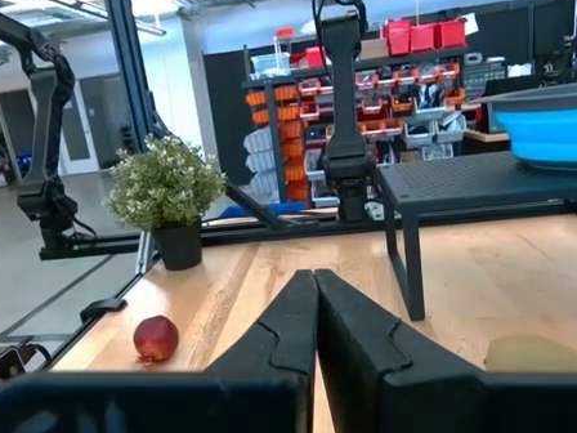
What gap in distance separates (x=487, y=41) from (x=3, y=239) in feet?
17.726

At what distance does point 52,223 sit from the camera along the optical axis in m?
0.813

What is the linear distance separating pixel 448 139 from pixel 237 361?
2.381 metres

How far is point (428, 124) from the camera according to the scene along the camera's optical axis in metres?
2.300

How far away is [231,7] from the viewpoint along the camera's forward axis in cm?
479.0

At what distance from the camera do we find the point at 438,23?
221.6 cm

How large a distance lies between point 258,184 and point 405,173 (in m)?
2.492

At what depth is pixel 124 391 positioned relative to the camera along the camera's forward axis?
34 mm

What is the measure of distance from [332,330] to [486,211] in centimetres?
74.3

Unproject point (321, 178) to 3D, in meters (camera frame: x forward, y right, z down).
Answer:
(2.413, 0.185, -0.219)

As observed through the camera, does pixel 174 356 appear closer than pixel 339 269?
Yes

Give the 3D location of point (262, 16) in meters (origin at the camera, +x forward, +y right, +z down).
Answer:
(4.825, -0.316, -2.342)

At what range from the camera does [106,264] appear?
128.78 inches

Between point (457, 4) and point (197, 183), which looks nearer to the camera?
point (197, 183)

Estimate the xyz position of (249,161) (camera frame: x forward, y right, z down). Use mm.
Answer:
(2977, -287, -393)

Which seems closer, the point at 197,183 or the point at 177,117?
the point at 197,183

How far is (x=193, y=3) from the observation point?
4740mm

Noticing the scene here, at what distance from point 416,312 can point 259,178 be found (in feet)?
8.457

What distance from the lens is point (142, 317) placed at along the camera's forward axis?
1.788 feet

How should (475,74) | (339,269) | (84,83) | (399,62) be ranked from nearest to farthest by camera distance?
(339,269) → (399,62) → (475,74) → (84,83)

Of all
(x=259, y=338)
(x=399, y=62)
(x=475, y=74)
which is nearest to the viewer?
(x=259, y=338)

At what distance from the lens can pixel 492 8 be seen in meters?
4.066

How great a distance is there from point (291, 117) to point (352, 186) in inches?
84.41
